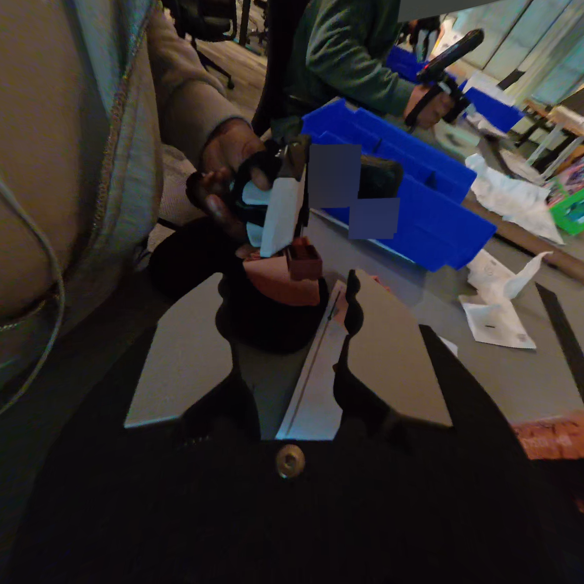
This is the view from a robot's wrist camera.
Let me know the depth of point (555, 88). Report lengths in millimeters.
4704 millimeters

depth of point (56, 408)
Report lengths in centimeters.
16.6 centimeters

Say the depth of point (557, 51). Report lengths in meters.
4.522 meters

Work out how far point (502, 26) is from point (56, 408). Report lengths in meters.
7.924 meters

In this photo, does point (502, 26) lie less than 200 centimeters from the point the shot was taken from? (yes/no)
no

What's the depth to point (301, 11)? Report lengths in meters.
0.700 meters

